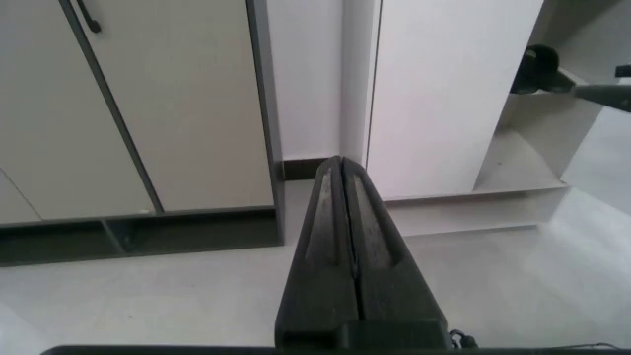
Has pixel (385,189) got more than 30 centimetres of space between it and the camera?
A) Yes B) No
A
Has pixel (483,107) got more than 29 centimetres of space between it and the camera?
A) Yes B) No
A
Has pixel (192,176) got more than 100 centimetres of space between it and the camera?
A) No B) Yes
A
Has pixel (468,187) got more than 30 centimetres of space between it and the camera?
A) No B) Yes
B
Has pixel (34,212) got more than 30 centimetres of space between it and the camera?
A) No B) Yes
B
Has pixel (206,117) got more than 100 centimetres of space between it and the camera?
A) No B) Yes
A
